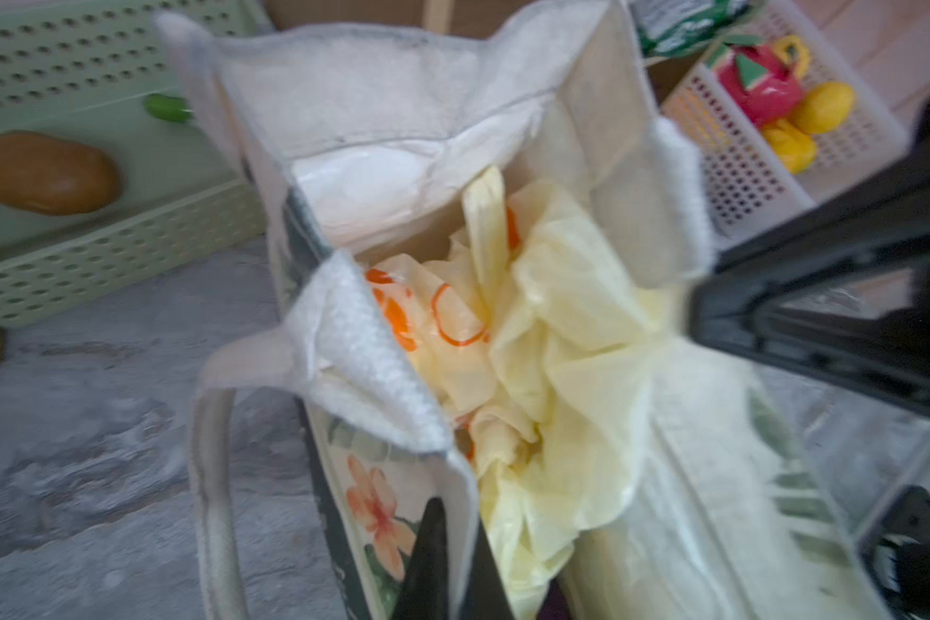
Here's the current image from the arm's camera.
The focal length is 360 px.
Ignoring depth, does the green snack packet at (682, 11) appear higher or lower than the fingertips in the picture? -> higher
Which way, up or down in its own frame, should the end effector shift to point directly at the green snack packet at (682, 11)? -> up
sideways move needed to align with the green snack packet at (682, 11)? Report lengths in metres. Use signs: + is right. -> +0.161
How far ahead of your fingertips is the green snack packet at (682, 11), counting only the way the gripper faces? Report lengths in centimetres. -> 23.5
